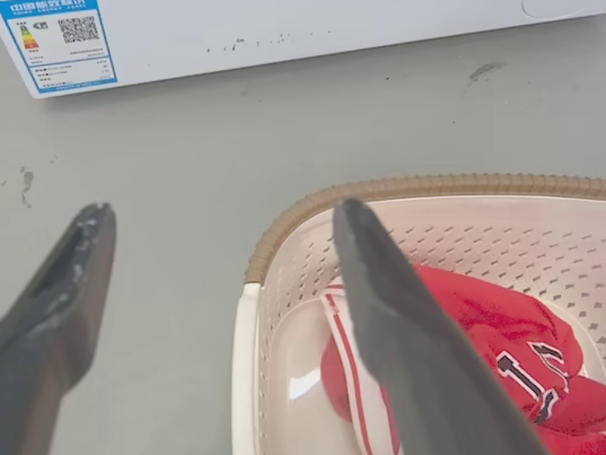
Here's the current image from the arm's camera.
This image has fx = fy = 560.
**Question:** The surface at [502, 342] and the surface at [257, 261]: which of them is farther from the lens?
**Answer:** the surface at [502, 342]

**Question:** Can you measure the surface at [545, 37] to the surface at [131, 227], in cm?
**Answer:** 46.5 cm

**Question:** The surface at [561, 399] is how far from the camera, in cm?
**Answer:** 37.4 cm

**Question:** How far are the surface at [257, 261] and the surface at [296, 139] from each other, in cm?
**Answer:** 24.3 cm

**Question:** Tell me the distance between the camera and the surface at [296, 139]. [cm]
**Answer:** 51.3 cm

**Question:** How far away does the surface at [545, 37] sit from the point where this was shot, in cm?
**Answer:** 59.3 cm

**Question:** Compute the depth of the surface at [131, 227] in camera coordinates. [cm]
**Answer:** 46.2 cm

